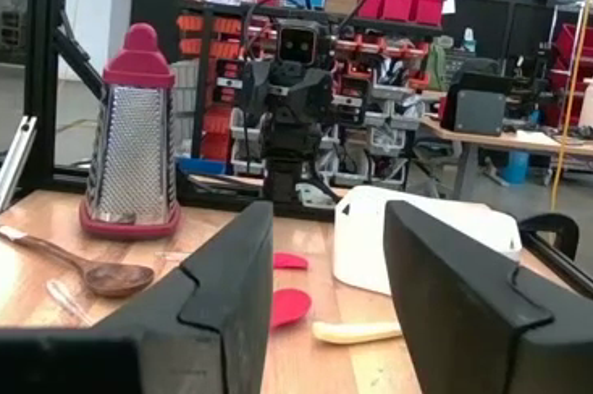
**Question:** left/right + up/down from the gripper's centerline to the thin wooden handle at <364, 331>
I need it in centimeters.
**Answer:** 6.9 cm to the right, 27.9 cm down.

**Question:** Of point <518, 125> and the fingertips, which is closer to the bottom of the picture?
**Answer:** The fingertips.

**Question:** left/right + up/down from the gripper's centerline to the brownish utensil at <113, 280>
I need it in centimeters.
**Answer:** 16.7 cm to the left, 25.4 cm down.

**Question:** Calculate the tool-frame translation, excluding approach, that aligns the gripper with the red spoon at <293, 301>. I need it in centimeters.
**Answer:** 0.6 cm to the right, 28.5 cm down.

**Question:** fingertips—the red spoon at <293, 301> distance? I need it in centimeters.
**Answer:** Approx. 44.0 cm.

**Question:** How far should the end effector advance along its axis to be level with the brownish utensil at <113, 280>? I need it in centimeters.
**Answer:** Approx. 32.7 cm.

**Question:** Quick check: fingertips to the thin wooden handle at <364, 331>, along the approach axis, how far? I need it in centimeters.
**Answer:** Approx. 28.6 cm.

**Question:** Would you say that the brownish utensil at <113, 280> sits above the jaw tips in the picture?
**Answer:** No.

